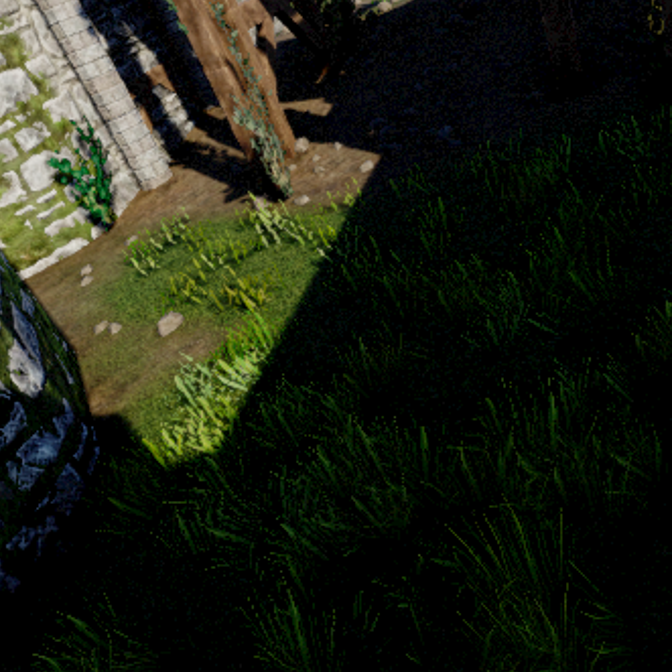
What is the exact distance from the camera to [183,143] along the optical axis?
44.3 feet

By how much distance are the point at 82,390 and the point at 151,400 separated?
999 millimetres

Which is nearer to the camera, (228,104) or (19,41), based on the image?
(228,104)

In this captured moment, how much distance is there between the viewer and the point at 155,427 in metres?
6.33

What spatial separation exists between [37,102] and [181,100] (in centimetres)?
360

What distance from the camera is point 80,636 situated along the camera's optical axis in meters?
4.73

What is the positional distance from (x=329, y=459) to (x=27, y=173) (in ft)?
27.1

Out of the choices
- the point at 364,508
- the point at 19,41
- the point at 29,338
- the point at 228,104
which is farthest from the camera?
the point at 19,41

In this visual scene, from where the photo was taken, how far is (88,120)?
11.2m

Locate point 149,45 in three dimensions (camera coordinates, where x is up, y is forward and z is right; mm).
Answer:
(5995, 13176, -3781)

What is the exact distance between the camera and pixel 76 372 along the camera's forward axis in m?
7.55

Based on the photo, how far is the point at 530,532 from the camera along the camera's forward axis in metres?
3.86

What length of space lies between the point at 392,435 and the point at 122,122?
9290 millimetres

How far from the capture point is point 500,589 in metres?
3.72

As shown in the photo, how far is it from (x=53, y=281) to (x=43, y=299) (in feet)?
1.99

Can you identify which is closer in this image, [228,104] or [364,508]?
[364,508]

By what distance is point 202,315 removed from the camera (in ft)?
25.6

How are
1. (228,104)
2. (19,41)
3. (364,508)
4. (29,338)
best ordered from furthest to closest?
1. (19,41)
2. (228,104)
3. (29,338)
4. (364,508)

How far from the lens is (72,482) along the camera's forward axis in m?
5.84

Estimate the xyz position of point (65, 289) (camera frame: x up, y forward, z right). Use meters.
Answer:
(0.77, 10.20, -3.98)

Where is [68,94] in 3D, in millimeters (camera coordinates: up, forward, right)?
(4222, 11345, -4571)

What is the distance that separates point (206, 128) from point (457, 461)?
36.5ft
